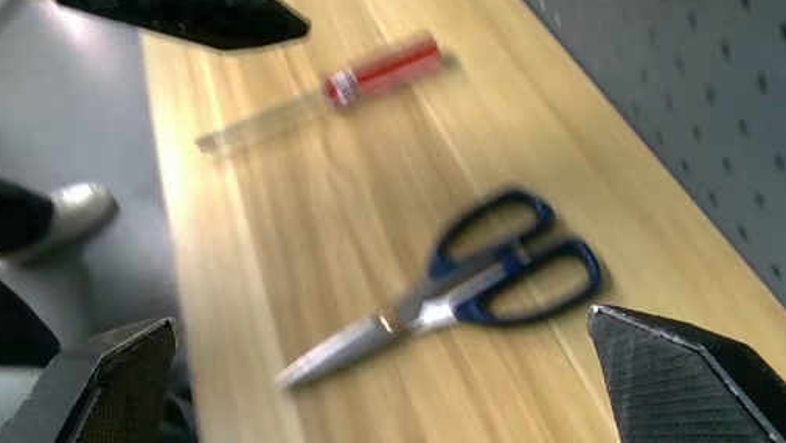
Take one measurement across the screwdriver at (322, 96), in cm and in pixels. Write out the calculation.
Physical span ≈ 18.4 cm
Endpoints: (199, 146), (440, 49)
Apparent span = √((440 − 199)² + (146 − 49)²) = 260 px
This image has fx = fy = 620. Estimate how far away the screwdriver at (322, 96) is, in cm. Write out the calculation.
Distance = focal length × physical span / apparent span = 620 × 18.4 / 260 = 43.9 cm
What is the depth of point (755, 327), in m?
0.278
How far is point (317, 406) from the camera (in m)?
0.315
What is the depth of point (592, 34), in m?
0.368
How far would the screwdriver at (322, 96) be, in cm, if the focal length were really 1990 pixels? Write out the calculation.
Distance = focal length × physical span / apparent span = 1990 × 18.4 / 260 = 140.8 cm
